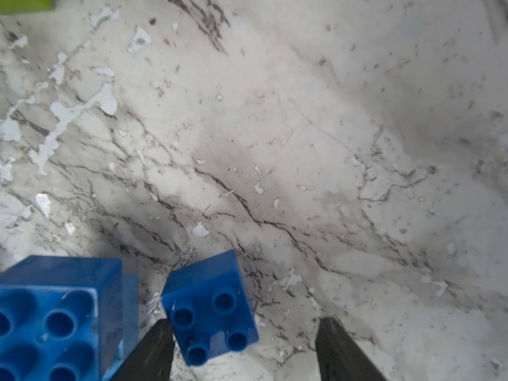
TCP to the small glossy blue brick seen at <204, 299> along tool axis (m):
0.007
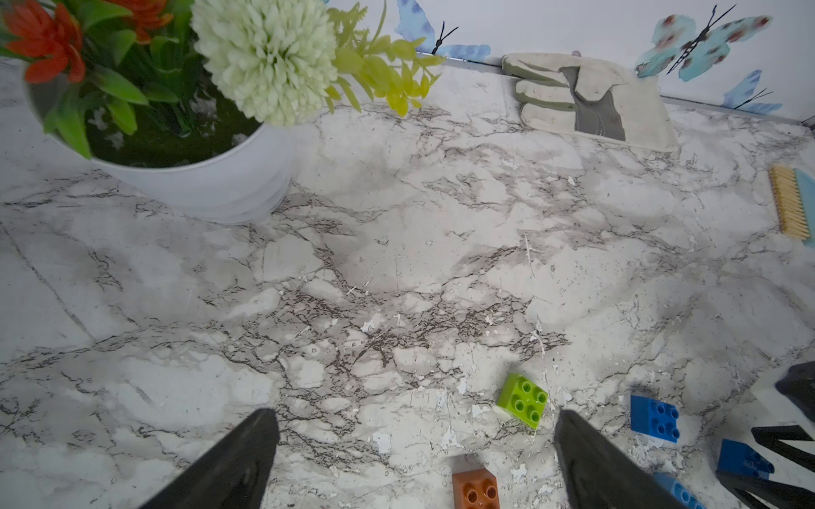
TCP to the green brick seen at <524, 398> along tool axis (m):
0.109
